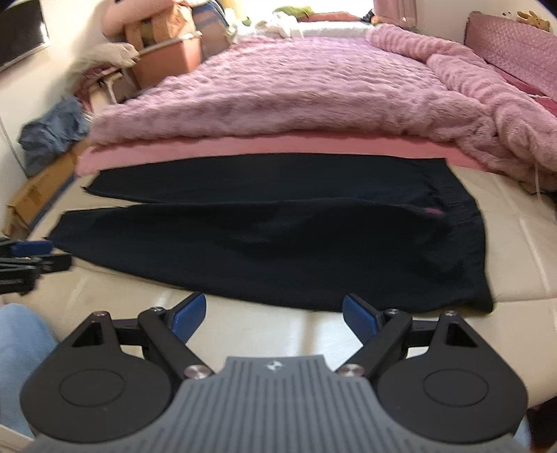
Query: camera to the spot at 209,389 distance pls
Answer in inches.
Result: 1.9 in.
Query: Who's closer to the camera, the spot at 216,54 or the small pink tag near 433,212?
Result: The small pink tag near 433,212.
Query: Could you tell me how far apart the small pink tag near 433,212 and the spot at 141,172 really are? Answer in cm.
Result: 62.4 cm.
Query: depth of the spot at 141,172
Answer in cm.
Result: 57.0 cm.
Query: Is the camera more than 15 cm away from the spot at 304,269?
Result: Yes.
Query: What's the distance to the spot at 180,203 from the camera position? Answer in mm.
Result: 424 mm.
